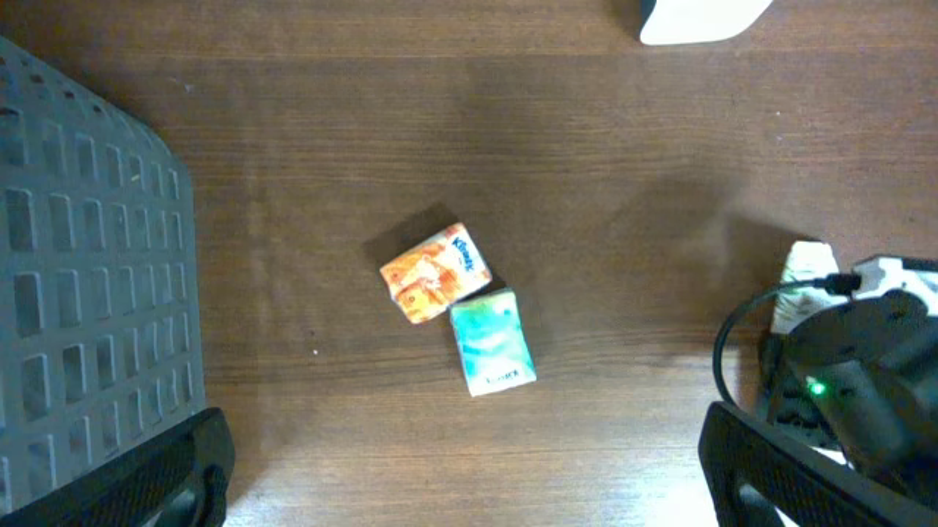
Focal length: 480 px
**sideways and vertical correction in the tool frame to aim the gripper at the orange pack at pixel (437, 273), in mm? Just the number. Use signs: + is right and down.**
(-26, 99)

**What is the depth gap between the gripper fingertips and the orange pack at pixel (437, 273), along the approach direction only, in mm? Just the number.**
263

